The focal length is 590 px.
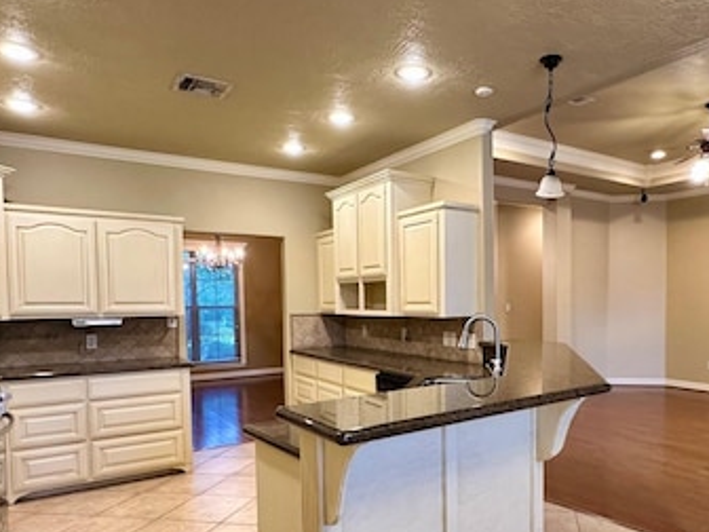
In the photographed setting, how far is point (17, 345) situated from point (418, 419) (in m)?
4.01

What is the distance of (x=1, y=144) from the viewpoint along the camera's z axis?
16.3 ft

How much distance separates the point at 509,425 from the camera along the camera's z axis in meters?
2.09

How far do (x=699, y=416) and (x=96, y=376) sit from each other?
547cm

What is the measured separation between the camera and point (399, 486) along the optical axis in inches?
71.3

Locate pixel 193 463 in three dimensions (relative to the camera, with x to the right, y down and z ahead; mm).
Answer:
(-1234, 1585, 4801)

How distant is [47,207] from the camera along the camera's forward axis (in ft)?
14.9

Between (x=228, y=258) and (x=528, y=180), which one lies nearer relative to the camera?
(x=528, y=180)

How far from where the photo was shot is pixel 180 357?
5106mm

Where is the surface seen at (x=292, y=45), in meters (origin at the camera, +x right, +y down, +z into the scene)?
(-0.27, -1.07, 3.14)

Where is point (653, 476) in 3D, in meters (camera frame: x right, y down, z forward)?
(2.15, 1.52, 3.80)

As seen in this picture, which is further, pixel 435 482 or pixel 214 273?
pixel 214 273

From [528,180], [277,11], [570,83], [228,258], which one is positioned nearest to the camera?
[277,11]

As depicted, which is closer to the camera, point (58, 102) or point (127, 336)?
point (58, 102)

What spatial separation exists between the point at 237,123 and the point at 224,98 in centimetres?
52

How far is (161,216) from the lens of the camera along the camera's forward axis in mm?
5020

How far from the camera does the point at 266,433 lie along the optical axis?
7.07 ft

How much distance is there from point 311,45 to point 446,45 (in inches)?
26.3

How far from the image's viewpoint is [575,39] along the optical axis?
2.84 meters

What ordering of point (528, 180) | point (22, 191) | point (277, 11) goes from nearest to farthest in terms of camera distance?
point (277, 11) < point (22, 191) < point (528, 180)

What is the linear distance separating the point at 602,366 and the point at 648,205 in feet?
7.51

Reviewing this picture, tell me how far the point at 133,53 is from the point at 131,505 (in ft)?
8.83

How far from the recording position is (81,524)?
3.66 meters
